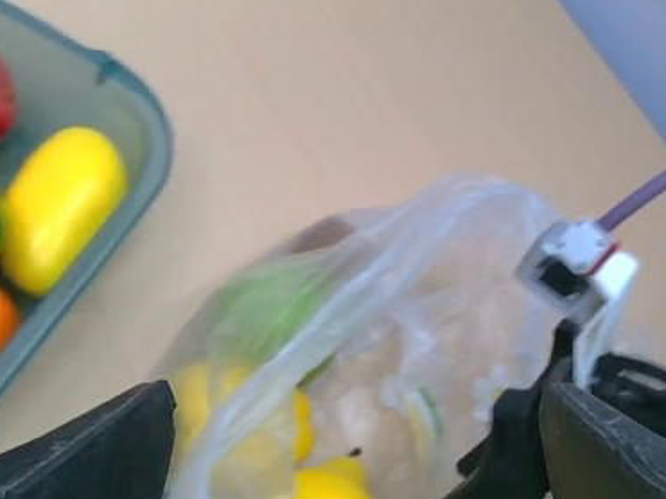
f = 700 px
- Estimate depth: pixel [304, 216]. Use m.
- 0.567 m.
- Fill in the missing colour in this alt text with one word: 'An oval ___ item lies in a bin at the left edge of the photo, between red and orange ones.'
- Yellow
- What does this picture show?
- A gripper's dark fingers are near a clear bag holding yellow and green items on a tan surface, with a bin of colourful fruit-like items at the left.
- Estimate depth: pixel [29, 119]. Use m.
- 0.505 m.
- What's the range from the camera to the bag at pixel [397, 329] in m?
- 0.533 m.
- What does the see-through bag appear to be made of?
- Thin clear plastic
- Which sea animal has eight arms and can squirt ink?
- An octopus
